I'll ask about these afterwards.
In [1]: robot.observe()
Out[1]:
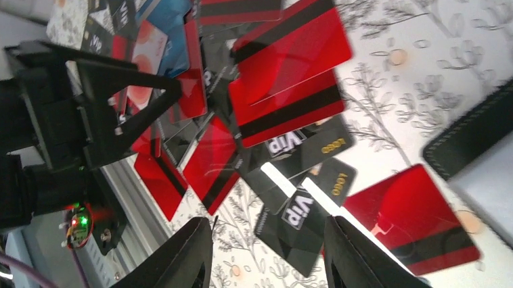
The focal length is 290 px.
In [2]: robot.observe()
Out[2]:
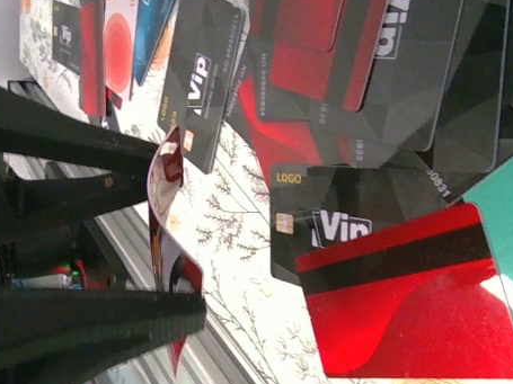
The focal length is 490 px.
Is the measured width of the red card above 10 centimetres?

Nope

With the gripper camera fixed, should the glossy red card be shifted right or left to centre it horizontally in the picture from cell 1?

Left

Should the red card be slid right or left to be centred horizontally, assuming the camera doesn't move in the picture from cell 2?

Left

